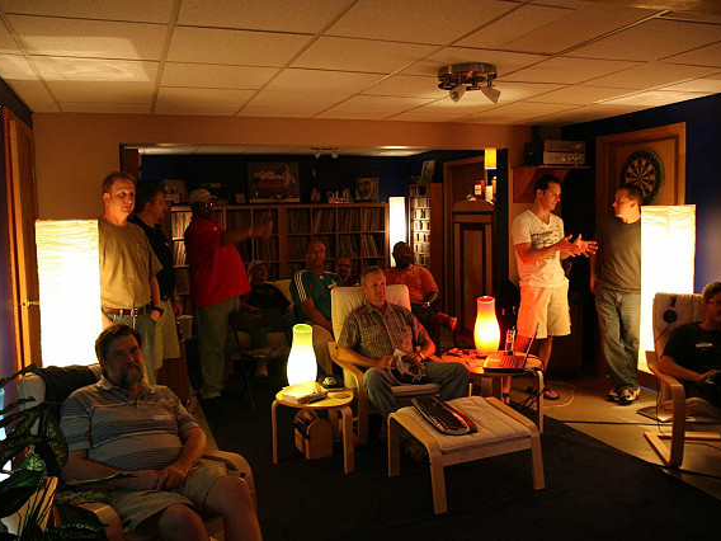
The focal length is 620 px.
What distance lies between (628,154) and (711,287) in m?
2.09

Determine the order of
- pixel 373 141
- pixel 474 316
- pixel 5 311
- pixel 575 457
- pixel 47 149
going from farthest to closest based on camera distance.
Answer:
pixel 474 316 > pixel 373 141 > pixel 47 149 > pixel 575 457 > pixel 5 311

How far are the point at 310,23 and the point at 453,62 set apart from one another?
1097 millimetres

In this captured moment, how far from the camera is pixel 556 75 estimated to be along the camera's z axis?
382 centimetres

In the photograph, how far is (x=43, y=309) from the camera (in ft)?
9.97

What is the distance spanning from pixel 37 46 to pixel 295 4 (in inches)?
52.0

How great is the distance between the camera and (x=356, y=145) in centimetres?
559

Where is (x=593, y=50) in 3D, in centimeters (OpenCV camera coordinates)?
(120, -113, 321)

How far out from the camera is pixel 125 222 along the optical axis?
11.9 ft

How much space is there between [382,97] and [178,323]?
2383 millimetres

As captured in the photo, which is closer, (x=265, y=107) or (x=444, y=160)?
(x=265, y=107)

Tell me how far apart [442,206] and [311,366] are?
4713 mm

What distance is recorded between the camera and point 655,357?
4071 millimetres

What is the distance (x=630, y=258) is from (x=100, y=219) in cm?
389

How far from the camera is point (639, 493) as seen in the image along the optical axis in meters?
3.36

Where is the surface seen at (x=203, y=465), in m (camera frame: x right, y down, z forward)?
(-0.66, 0.82, 2.61)

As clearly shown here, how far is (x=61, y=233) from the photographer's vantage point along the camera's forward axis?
10.0 ft

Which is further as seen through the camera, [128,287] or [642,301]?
[642,301]

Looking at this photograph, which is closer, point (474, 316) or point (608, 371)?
point (608, 371)

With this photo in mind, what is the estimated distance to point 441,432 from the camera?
10.5 ft

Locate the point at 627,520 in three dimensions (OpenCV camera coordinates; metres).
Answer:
(1.31, 1.22, 3.07)

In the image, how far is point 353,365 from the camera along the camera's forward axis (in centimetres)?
409

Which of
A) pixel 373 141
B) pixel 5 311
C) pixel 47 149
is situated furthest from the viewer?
pixel 373 141
